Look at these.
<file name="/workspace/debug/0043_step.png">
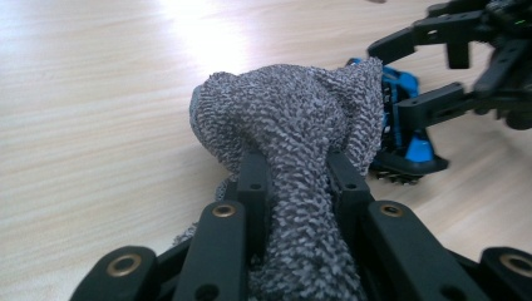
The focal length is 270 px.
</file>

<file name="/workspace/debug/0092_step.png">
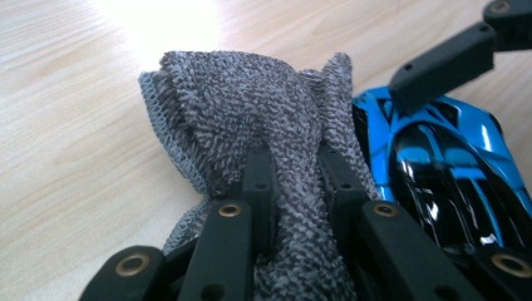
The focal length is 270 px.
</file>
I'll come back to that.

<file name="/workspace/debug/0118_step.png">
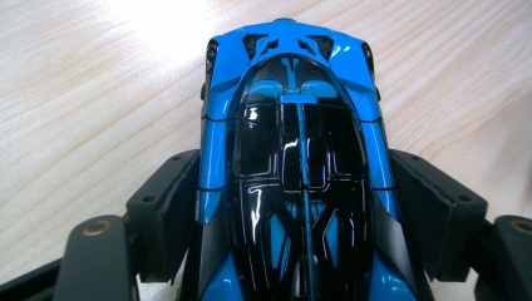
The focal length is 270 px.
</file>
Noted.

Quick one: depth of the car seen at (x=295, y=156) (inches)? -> 2.9
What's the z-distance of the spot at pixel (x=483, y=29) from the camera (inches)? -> 6.0
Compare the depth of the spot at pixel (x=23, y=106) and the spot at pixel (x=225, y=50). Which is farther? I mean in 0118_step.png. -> spot at pixel (x=23, y=106)
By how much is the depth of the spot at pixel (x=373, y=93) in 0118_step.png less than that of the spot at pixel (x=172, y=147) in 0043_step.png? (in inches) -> 4.0
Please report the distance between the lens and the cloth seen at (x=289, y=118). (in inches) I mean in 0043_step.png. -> 3.9
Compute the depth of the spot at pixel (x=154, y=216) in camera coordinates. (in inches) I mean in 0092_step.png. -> 4.6
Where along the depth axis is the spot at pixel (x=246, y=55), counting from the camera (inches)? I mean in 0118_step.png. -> 3.7
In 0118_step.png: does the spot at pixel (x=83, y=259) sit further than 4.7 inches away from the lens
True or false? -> False
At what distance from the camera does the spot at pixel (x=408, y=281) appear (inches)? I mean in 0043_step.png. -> 1.9
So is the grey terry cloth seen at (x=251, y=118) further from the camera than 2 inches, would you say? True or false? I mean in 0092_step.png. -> True
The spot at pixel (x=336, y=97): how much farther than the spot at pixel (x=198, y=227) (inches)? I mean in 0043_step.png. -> 2.8
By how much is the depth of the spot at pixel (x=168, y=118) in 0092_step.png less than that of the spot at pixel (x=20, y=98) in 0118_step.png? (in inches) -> 1.5
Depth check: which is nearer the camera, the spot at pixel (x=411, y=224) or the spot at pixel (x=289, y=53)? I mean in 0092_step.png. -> spot at pixel (x=411, y=224)
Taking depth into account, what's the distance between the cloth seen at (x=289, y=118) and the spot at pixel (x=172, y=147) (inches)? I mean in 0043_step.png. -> 4.7
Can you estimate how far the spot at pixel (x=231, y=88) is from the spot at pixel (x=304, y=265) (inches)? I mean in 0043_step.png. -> 3.5
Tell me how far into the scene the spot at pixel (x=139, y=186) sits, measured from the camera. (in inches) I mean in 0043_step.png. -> 6.6
